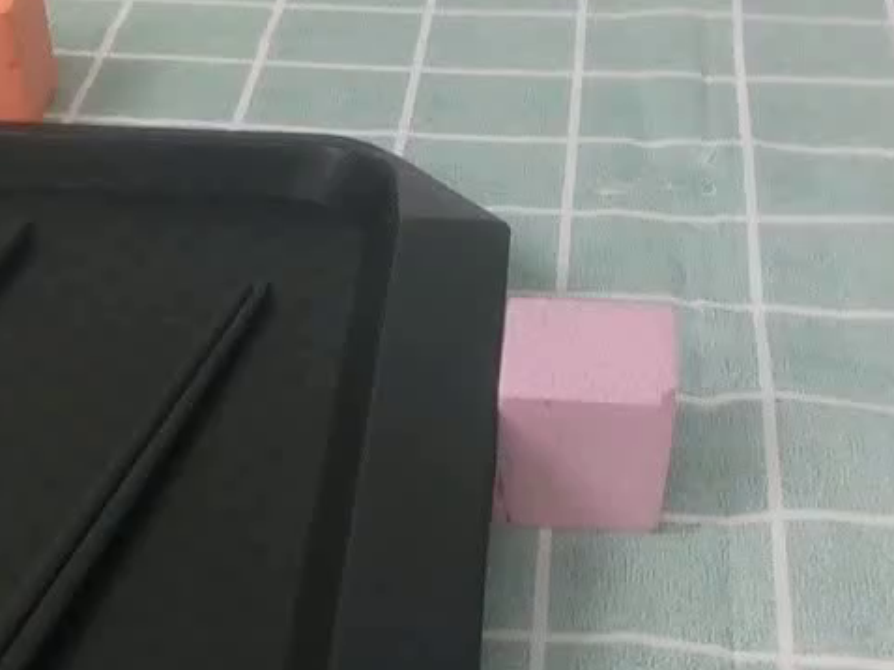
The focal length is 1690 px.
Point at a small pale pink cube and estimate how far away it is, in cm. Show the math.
Pixel: (586, 412)
Edges: (581, 528), (593, 300)
Size in the image = sqrt((593 - 581)^2 + (528 - 300)^2) = 228 px
Actual size ≈ 4.6 cm
Depth = focal length * actual size / size in the image = 1690 * 4.6 / 228 = 34.1 cm
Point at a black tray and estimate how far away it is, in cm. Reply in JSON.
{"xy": [418, 496], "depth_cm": 30.6}
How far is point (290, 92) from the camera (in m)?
0.49
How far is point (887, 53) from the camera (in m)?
0.50
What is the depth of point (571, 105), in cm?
47.9
